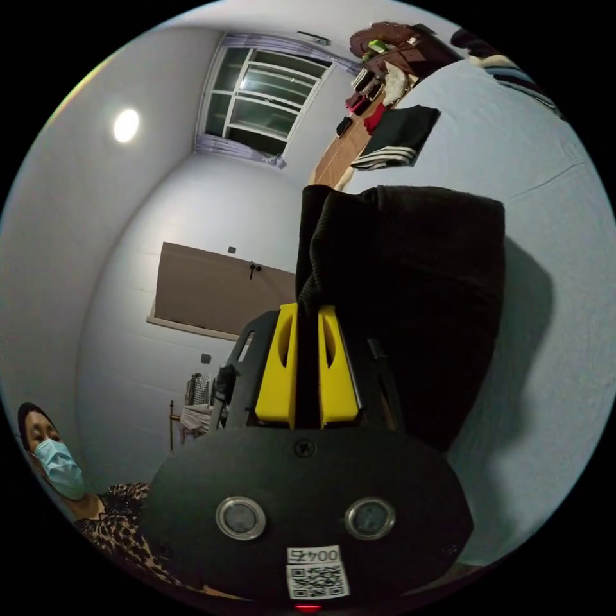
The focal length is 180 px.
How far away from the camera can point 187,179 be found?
7.404ft

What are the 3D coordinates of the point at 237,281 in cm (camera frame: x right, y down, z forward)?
(-79.6, -35.9, 187.0)

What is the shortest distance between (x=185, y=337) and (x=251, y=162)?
3592 mm

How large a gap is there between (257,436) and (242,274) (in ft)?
6.596

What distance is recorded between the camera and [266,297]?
2.014 meters

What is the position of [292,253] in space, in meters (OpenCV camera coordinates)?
(-0.257, -0.957, 2.726)

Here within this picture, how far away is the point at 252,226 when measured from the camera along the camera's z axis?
2566 millimetres

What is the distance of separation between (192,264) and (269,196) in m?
2.047

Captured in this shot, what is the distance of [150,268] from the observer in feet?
6.109

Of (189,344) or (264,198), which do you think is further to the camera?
(264,198)

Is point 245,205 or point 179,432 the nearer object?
point 179,432

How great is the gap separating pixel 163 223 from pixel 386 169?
3.084 metres

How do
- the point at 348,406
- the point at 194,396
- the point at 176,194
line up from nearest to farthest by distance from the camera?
the point at 348,406 < the point at 194,396 < the point at 176,194

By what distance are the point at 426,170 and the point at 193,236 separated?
285.9cm

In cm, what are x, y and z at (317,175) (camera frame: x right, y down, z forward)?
(12.2, -207.1, 222.4)

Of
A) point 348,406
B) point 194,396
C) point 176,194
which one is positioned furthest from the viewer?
point 176,194

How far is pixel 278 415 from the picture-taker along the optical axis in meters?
0.060

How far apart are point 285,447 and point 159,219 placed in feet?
11.083

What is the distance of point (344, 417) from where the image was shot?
0.061 metres

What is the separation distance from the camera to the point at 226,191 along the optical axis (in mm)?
2522

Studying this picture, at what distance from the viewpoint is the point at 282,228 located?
275.2 cm

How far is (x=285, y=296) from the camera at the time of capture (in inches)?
81.27

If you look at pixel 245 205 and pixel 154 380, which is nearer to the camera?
pixel 154 380
